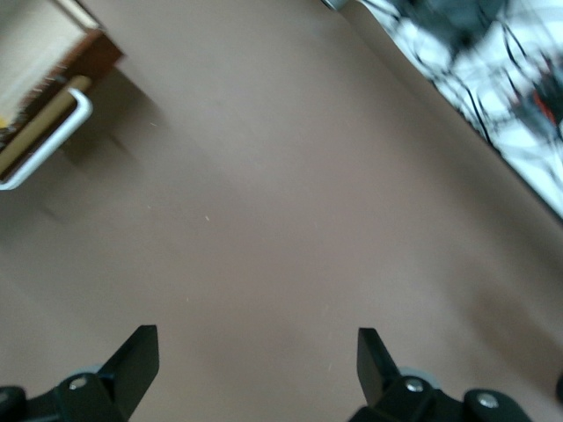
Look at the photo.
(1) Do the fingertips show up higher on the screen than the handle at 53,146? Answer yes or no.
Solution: no
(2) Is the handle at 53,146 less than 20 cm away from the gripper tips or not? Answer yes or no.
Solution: no
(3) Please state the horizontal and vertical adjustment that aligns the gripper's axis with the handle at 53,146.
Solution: left: 28.6 cm and up: 11.3 cm
